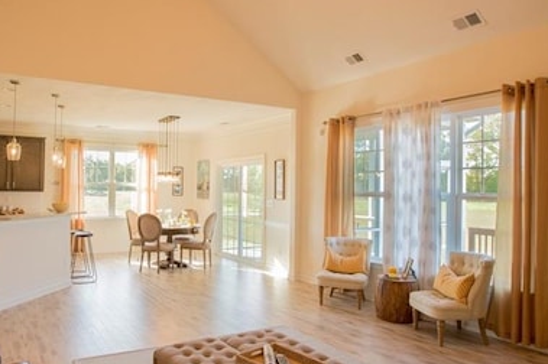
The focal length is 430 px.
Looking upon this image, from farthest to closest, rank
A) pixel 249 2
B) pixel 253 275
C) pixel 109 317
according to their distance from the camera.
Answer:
pixel 253 275 > pixel 249 2 > pixel 109 317

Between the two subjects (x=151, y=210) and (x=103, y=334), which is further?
(x=151, y=210)

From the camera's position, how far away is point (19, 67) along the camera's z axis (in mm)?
4325

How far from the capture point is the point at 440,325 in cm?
424

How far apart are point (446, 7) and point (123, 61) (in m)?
3.52

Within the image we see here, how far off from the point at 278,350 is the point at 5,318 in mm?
3422

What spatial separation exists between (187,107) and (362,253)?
3207 millimetres

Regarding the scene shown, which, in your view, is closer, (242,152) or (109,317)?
(109,317)

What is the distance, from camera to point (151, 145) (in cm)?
922

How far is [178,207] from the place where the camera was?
985 centimetres

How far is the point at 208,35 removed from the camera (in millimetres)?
5686

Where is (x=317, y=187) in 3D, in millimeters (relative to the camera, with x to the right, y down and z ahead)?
(609, 74, 6525)

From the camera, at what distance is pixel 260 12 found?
5.47 metres

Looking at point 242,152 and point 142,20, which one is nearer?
point 142,20

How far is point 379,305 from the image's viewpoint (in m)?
4.95

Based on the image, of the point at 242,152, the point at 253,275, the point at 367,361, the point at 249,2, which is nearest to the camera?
the point at 367,361

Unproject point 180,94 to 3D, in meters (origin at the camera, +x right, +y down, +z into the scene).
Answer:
(-1.23, -1.13, 5.45)

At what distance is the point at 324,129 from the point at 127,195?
489cm

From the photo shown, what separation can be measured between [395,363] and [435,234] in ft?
5.66

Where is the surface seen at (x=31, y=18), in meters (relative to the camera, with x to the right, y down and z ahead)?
(-2.66, -1.80, 4.40)

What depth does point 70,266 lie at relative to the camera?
603 centimetres

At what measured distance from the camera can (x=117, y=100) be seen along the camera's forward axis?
573cm

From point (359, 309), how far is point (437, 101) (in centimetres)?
254
